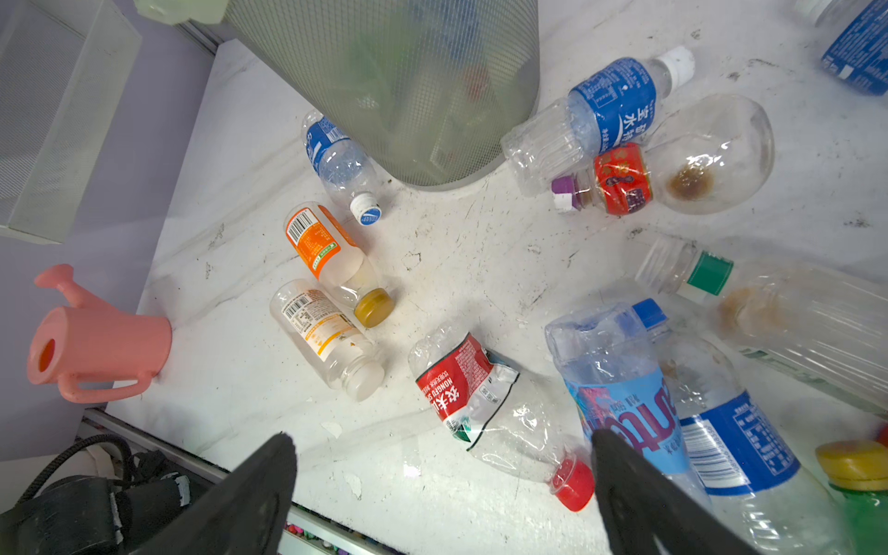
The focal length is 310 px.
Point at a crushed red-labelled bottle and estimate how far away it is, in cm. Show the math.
Location: (470, 382)
Endpoints: (478, 459), (533, 373)
Span in pixels = sqrt((533 - 478)^2 + (459 - 373)^2) = 102 px
Actual span: about 8.4 cm
Distance = focal length * actual span / span in pixels = 310 * 8.4 / 102 = 25.5 cm
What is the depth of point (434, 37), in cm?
19.9
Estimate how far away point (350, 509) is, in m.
0.320
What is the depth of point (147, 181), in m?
0.599
